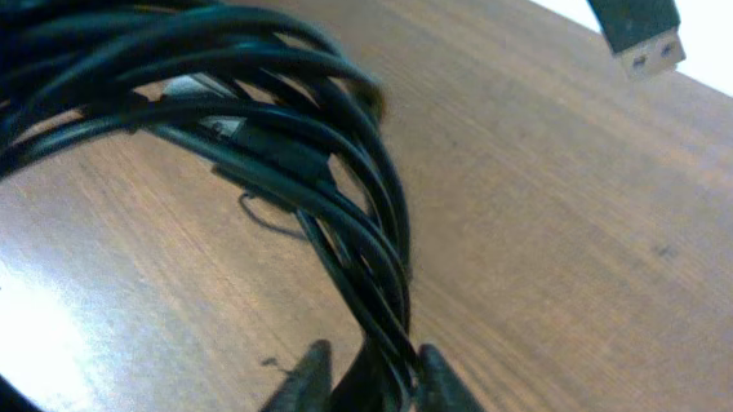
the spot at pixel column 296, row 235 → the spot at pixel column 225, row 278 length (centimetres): 6
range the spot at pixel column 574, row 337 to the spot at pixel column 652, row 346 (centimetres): 5
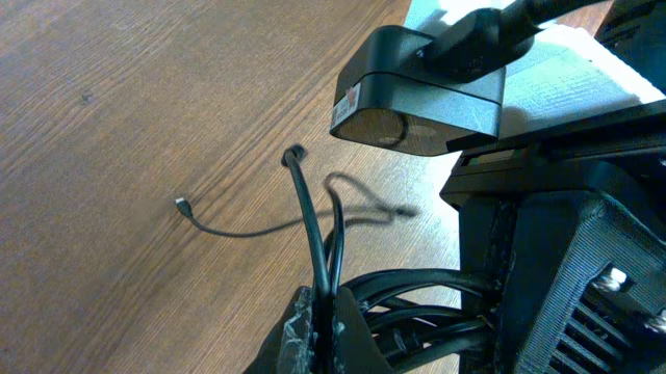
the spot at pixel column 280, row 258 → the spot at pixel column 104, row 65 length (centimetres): 27
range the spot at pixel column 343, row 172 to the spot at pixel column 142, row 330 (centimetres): 23
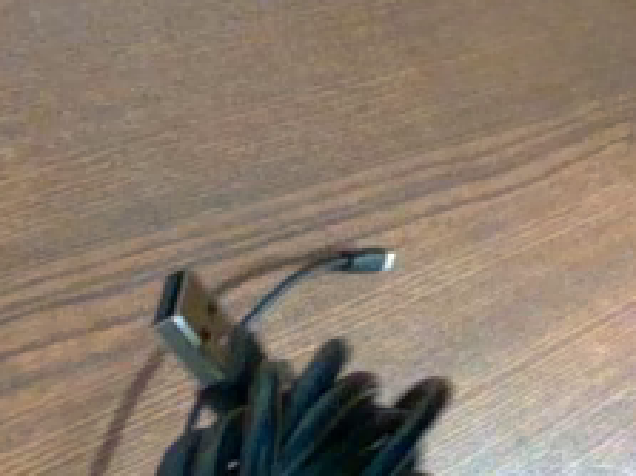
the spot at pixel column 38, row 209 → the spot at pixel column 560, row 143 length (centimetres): 27
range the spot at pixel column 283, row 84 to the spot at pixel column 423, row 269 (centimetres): 10
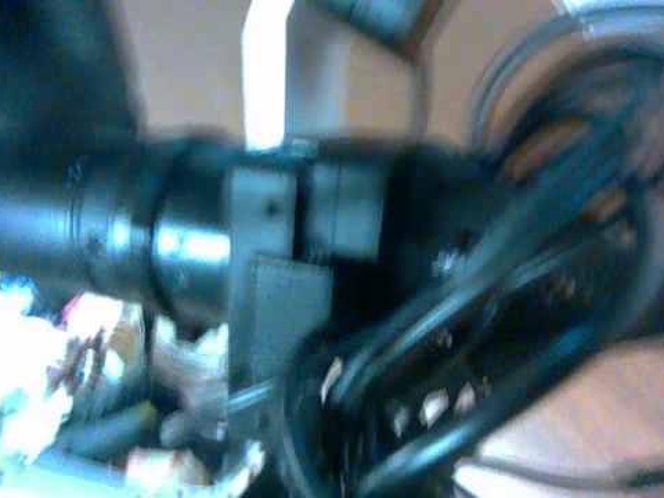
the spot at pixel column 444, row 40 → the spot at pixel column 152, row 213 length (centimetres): 77
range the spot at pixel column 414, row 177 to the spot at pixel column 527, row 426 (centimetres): 38
